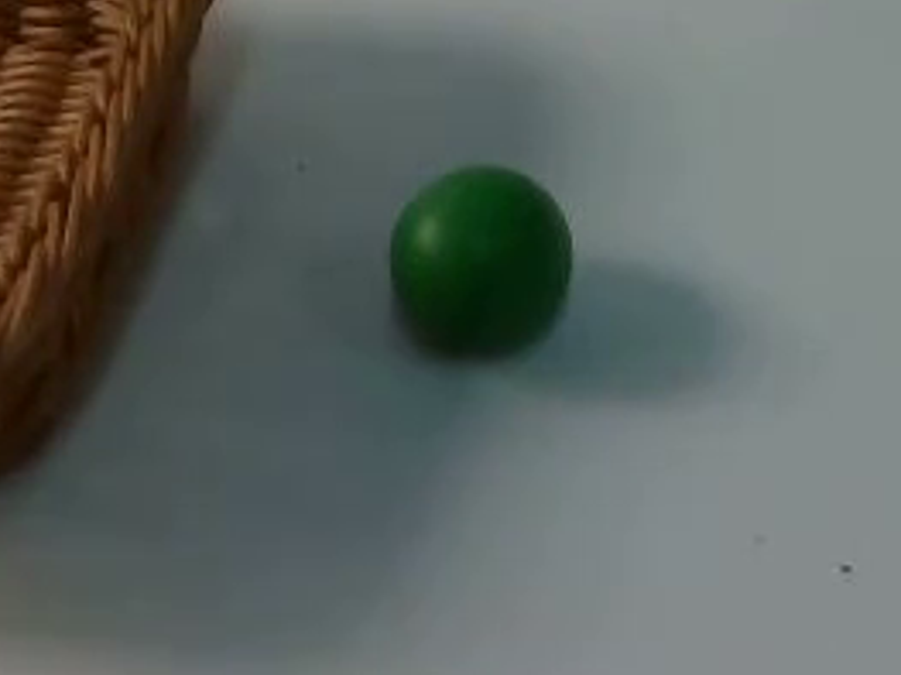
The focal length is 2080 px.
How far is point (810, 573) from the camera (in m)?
0.464
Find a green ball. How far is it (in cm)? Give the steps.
Location: (477, 238)
Edges: (481, 169), (481, 354)
Size in pixels = 354 - 169 = 185 px
True size ≈ 4.4 cm
Distance = focal length × true size / size in pixels = 2080 × 4.4 / 185 = 49.5 cm
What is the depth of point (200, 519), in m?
0.484
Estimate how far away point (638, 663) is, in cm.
45.2
